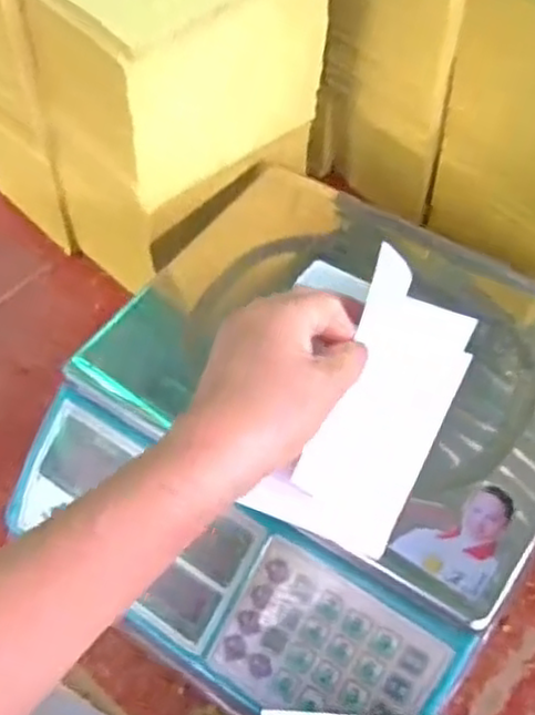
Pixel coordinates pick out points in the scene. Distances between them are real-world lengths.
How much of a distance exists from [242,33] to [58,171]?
0.625ft

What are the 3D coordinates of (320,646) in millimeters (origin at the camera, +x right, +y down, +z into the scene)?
(30, 160, 404)

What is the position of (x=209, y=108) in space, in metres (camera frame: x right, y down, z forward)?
(-0.037, -0.163, 0.524)

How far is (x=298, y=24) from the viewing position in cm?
52.8

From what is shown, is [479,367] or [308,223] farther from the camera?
[308,223]

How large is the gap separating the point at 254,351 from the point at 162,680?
240 millimetres

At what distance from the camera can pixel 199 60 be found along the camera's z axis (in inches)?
19.48

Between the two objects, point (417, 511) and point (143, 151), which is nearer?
point (417, 511)

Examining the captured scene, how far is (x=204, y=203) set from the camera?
1.886 feet

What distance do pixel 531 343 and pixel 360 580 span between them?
182mm

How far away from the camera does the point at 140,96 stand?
482 millimetres

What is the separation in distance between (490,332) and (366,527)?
0.510 ft

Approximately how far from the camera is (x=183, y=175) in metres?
0.55

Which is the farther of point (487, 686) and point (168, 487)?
point (487, 686)

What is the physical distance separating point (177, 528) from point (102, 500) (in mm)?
34

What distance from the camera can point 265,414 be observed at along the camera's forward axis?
0.34 meters

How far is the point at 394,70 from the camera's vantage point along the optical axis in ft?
1.84

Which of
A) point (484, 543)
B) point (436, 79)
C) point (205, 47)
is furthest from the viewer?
point (436, 79)

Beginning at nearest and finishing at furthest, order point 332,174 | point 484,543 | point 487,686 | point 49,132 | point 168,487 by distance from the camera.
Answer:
point 168,487 → point 484,543 → point 487,686 → point 49,132 → point 332,174

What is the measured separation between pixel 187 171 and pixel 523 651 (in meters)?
0.39

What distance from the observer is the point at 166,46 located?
474 mm

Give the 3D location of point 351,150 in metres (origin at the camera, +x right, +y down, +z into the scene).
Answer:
(0.074, -0.176, 0.668)

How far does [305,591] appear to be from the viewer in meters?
0.41
